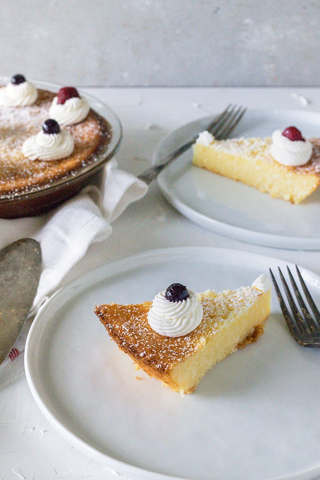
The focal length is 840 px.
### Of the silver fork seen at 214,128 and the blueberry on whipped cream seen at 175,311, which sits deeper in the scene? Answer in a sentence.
That's the silver fork.

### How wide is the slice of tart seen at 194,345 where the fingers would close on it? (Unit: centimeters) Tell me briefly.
Approximately 6.0 cm.

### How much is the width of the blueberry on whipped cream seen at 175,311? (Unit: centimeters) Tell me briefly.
roughly 3.2 cm

